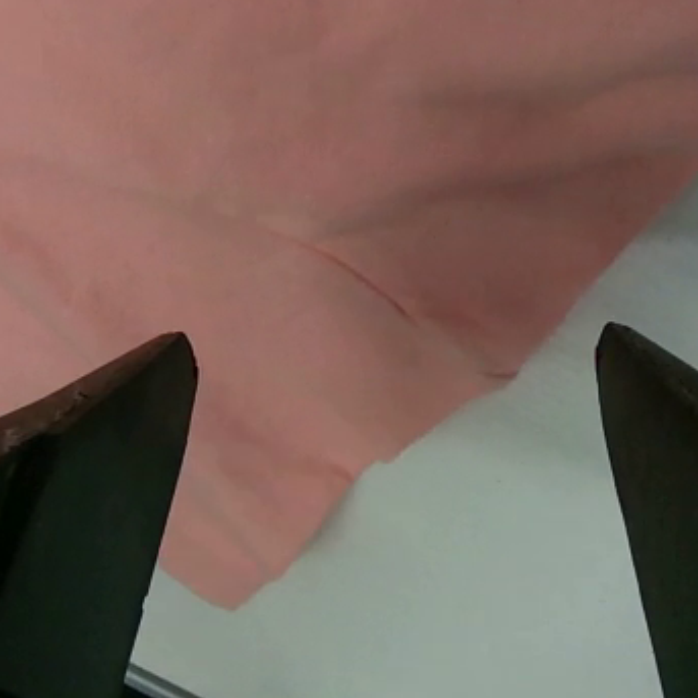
[INFO] the pink cloth seen at (304,57) side-to-side offset relative to the gripper: Left 19 mm
[INFO] remaining TCP advance to the pink cloth seen at (304,57): 54 mm
